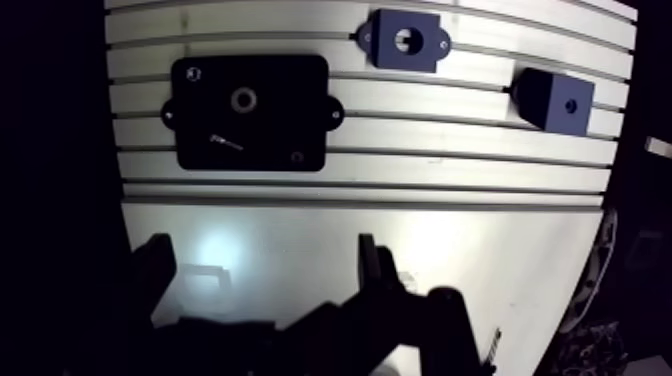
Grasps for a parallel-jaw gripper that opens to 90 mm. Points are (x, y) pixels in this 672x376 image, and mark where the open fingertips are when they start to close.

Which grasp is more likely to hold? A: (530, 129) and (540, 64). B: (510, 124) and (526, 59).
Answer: A

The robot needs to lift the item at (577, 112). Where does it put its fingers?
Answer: [[533, 129], [551, 66]]

